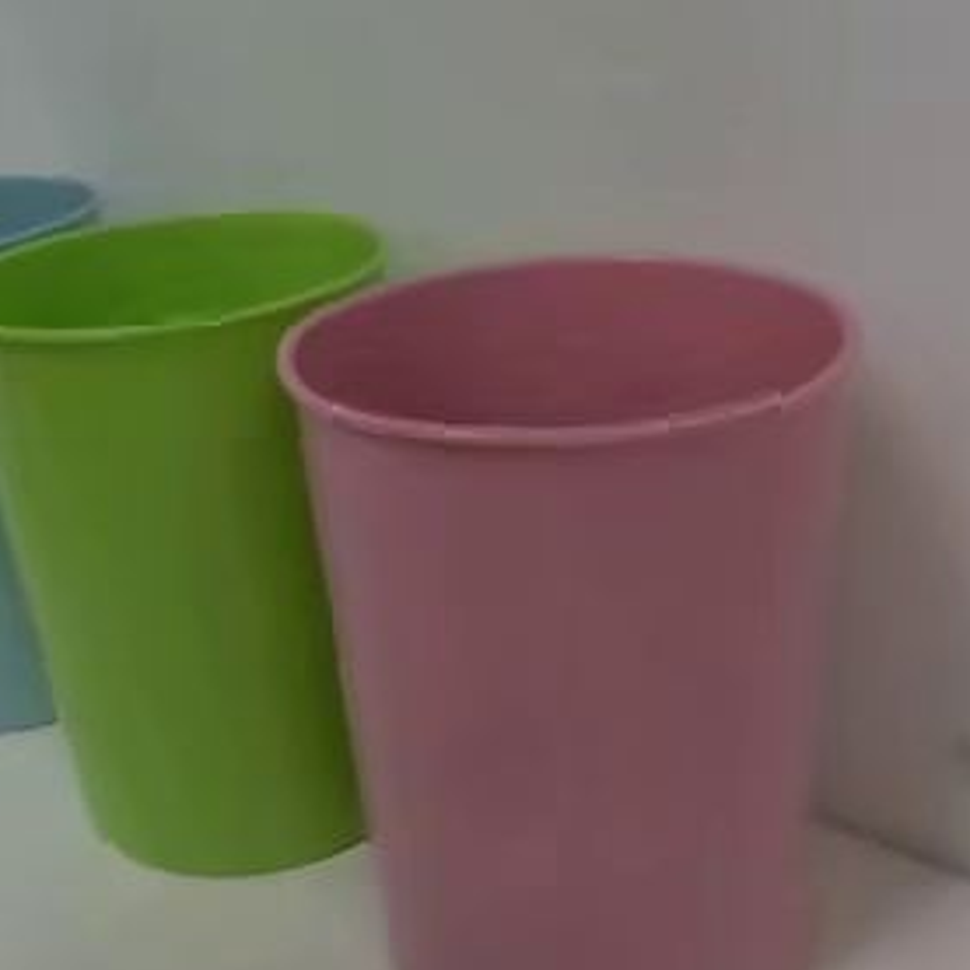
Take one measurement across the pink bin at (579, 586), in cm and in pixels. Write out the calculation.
Actual span ≈ 14.2 cm
Edges: (350, 709), (821, 619)
Span in the image = √((821 − 350)² + (709 − 619)²) = 480 px
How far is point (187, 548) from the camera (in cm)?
45.9
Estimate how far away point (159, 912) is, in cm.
51.4
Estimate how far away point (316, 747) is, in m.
0.514
